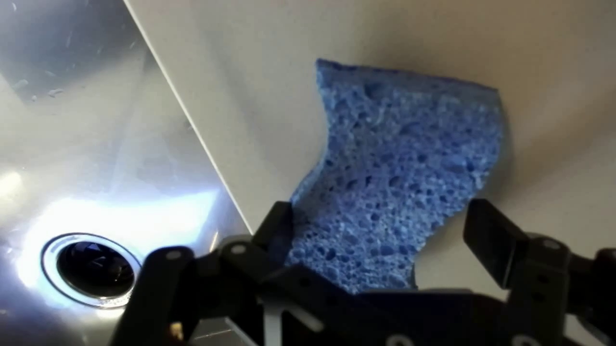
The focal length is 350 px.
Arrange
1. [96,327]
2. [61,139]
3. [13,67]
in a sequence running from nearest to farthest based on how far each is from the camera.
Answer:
1. [13,67]
2. [61,139]
3. [96,327]

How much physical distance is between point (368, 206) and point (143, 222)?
1.048 feet

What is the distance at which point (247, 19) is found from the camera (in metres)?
0.13

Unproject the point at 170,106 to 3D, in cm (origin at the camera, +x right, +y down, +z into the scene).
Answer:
(-12.6, -6.1, 31.9)

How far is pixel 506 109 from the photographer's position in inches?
5.77

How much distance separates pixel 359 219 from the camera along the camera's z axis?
0.14 m

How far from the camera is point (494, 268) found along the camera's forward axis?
3.76 inches

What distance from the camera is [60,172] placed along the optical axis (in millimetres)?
352

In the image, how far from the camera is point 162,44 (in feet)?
0.43

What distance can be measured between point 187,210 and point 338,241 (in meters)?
0.27

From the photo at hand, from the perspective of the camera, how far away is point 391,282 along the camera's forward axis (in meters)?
0.16

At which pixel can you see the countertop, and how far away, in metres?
[250,96], 0.142 metres

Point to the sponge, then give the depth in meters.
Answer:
(399, 164), 0.131 meters

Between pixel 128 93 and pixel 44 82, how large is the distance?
0.07 metres

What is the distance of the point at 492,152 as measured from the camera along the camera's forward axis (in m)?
0.13

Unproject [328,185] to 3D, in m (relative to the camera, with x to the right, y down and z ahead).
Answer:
(0.007, 0.005, 0.137)

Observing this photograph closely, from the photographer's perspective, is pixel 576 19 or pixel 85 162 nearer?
pixel 576 19

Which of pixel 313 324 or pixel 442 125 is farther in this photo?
pixel 442 125

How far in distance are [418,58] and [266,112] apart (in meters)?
0.06
